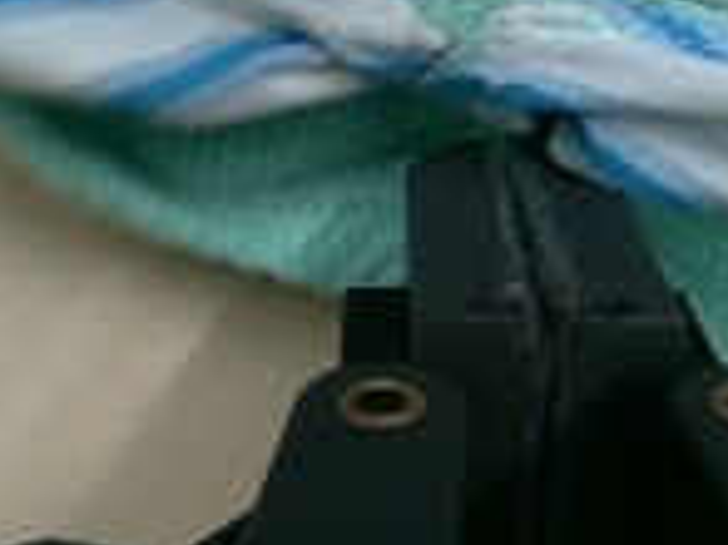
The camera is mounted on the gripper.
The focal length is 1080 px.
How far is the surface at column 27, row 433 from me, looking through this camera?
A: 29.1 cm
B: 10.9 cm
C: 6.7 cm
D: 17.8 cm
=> B
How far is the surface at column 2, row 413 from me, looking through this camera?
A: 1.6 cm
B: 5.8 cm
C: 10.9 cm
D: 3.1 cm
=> C
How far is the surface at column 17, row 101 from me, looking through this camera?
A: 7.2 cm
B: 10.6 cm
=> B
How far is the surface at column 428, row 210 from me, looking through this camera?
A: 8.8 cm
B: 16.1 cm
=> A
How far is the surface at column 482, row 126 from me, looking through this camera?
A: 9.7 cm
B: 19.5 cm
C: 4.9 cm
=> A
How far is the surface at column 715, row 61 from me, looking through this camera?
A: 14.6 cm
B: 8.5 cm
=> B
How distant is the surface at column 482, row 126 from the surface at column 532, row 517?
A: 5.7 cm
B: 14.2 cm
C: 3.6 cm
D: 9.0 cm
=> C
